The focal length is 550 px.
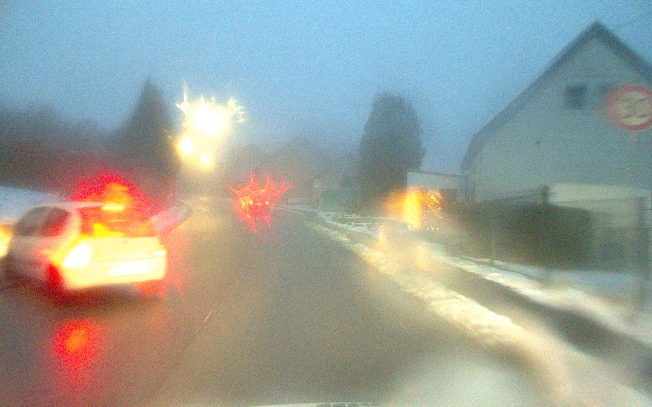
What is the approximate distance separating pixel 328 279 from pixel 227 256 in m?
4.60

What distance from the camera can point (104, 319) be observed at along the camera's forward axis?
738 cm

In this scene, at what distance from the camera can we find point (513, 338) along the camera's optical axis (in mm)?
6025

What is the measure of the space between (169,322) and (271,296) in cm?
211

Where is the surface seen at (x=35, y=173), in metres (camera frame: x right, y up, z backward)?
(-10.87, 0.93, -20.13)

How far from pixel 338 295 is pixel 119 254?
3.43 metres

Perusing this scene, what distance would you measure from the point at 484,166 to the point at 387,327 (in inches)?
731

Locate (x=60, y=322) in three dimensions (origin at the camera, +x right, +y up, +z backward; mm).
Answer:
(-3477, -1493, -7033)

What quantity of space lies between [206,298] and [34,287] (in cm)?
273

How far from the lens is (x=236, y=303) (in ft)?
27.1

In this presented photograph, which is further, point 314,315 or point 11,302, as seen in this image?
point 11,302

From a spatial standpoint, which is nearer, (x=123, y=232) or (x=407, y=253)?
(x=123, y=232)

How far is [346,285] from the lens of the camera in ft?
33.4

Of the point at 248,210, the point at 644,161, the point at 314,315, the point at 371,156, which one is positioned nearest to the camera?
the point at 314,315

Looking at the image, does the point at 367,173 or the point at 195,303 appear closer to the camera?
the point at 195,303

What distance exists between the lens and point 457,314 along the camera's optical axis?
24.5 feet

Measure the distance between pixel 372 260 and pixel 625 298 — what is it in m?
7.30

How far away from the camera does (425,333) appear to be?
22.2 ft

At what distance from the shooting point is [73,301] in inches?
290

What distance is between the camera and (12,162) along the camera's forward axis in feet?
67.0

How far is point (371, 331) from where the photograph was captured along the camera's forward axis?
6712 mm

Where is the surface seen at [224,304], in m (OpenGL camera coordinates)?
(-1.58, -1.48, -8.12)

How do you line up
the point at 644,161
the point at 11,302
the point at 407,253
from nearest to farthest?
1. the point at 11,302
2. the point at 407,253
3. the point at 644,161
